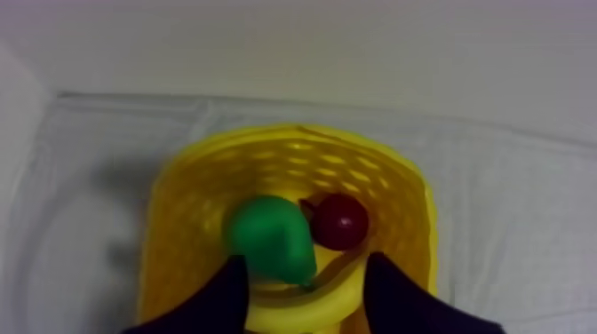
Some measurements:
The range from the camera to pixel <527, 95> is 310 millimeters.
The range from the camera to pixel <569, 83> is 276 millimeters.
The range from the camera to pixel <310, 186> is 309 millimeters.
